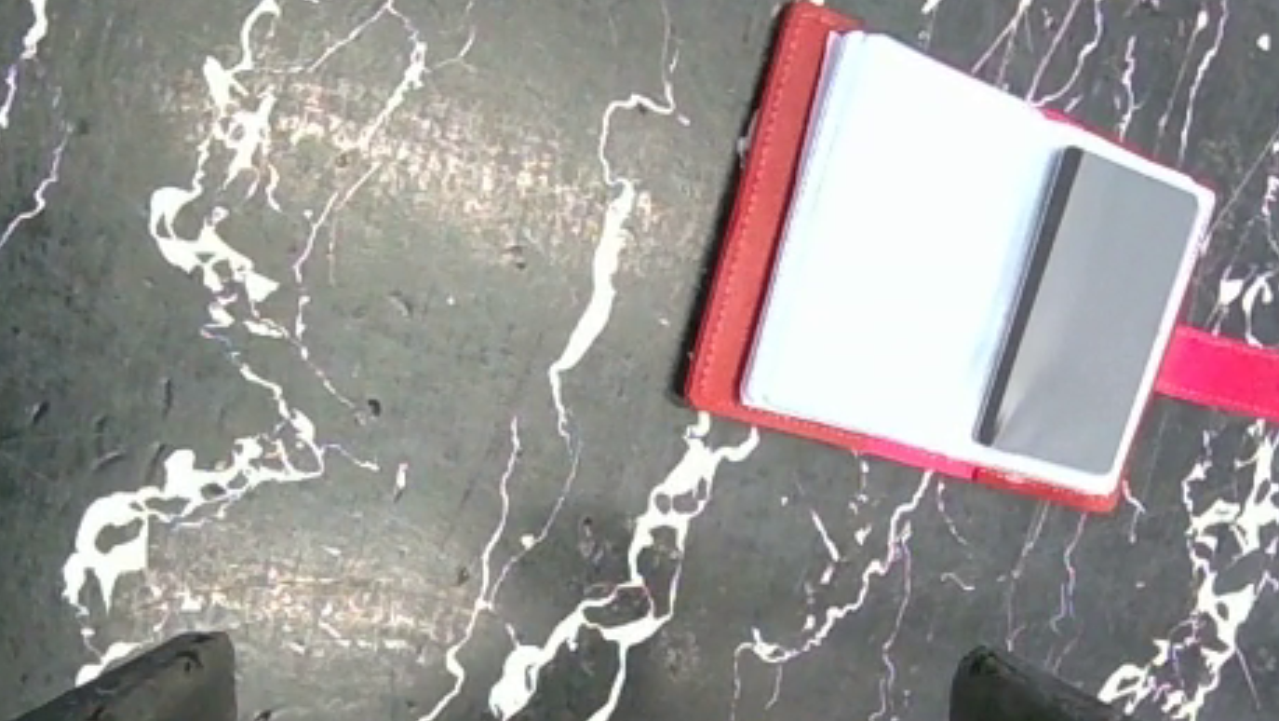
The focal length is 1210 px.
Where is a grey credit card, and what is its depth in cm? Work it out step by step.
Position in the image: (1118, 219)
Edge pixels: (1050, 462), (1133, 171)
Size in pixels = sqrt((1133 - 1050)^2 + (462 - 171)^2) = 303 px
True size ≈ 8.5 cm
Depth = focal length * true size / size in pixels = 1210 * 8.5 / 303 = 33.9 cm
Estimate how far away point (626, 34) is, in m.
0.286
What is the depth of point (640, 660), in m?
0.331
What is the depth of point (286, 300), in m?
0.271
